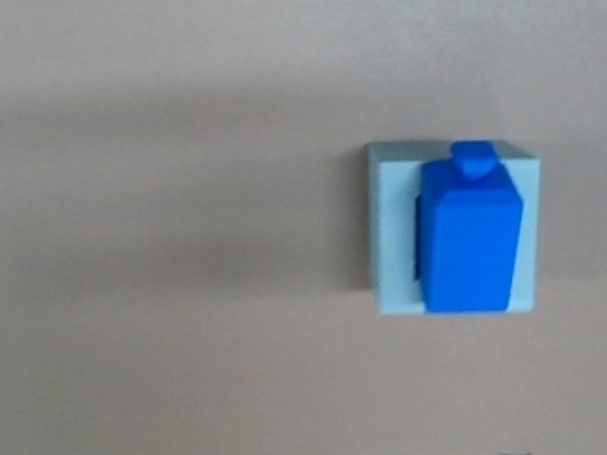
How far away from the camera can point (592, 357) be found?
521mm

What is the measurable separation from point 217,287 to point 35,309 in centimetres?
12.8

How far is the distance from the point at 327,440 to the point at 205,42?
11.61 inches

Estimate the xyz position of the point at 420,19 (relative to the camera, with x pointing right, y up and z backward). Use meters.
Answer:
(0.076, 0.135, -0.466)

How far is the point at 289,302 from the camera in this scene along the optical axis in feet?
1.686

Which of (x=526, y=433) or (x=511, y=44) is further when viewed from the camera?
(x=526, y=433)

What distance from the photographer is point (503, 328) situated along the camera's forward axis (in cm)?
51.7

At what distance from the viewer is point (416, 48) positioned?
0.471m

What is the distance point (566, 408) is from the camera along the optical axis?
531 mm

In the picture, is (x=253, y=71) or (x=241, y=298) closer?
(x=253, y=71)

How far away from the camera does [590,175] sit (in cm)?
48.9

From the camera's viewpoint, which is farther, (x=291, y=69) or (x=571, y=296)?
(x=571, y=296)

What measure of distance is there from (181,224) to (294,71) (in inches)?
5.08

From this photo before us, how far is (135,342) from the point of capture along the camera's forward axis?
522 mm

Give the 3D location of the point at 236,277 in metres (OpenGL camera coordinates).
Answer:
(-0.046, -0.034, -0.510)

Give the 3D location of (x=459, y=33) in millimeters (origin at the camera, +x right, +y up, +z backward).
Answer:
(102, 127, -468)

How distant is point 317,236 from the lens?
50.2 cm

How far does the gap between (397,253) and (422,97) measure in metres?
0.118

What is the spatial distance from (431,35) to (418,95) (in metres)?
0.040

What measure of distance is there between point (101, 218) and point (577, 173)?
1.065 ft

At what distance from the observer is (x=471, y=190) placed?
1.204ft
